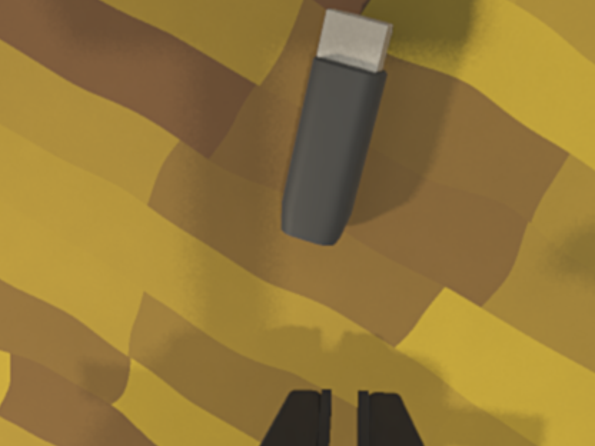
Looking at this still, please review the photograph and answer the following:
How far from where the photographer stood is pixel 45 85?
171 mm

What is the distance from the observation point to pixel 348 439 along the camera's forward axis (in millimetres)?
173

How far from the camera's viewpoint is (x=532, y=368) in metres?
0.154

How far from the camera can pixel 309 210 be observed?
145mm

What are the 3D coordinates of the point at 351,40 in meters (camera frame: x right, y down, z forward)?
(0.010, -0.035, 0.136)

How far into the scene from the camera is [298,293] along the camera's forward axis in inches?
6.55

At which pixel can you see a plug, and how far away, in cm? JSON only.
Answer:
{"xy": [335, 127], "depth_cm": 13.9}

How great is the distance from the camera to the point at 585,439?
0.507 ft

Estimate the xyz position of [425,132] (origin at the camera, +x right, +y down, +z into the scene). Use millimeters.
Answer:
(27, -19, 148)

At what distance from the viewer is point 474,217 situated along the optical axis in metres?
0.149

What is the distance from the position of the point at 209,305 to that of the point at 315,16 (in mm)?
73

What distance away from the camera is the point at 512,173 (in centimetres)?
14.5
